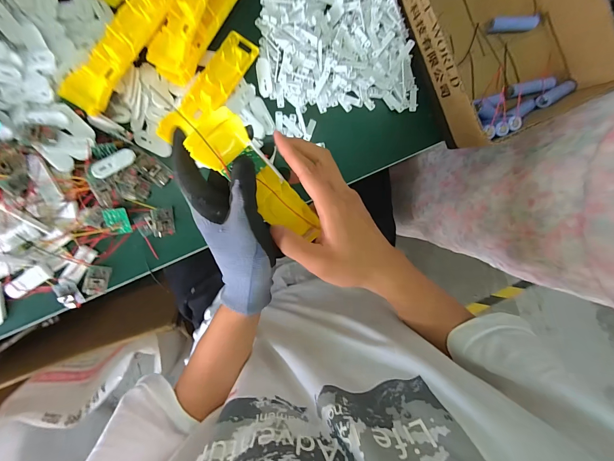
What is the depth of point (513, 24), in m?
0.41
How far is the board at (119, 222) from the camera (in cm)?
37.4
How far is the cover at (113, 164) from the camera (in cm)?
36.1
